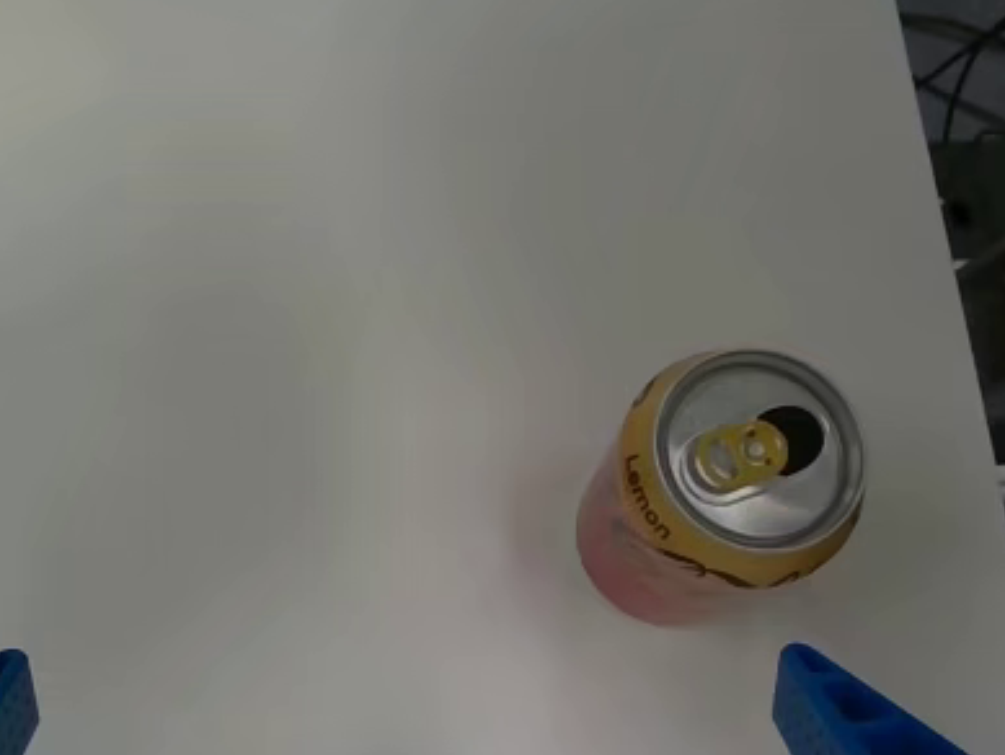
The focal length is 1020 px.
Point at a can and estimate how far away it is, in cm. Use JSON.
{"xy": [706, 482], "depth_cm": 25.9}
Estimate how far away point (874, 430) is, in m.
0.391
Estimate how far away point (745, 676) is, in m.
0.362
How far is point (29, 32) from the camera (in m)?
0.469
